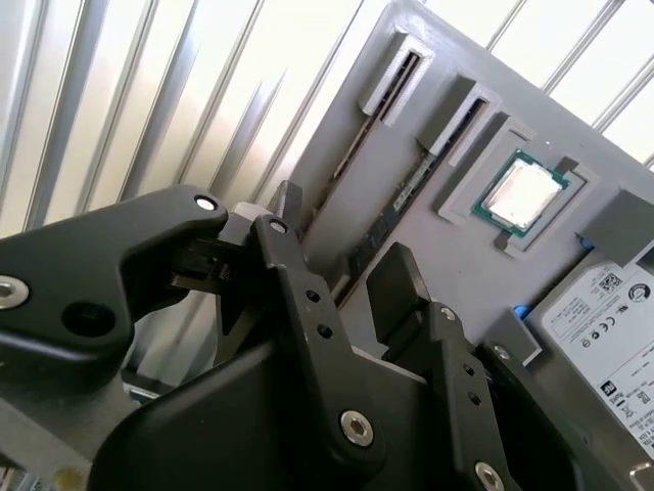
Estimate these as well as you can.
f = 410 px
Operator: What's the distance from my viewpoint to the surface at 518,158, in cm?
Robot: roughly 19.7 cm
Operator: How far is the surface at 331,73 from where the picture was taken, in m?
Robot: roughly 0.190 m
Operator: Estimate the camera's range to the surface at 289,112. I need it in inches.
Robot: roughly 7.8 in
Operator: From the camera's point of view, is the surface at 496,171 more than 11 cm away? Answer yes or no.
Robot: yes
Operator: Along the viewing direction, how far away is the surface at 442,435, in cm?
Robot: roughly 7.4 cm
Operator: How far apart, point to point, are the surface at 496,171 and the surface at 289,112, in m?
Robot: roughly 0.107 m
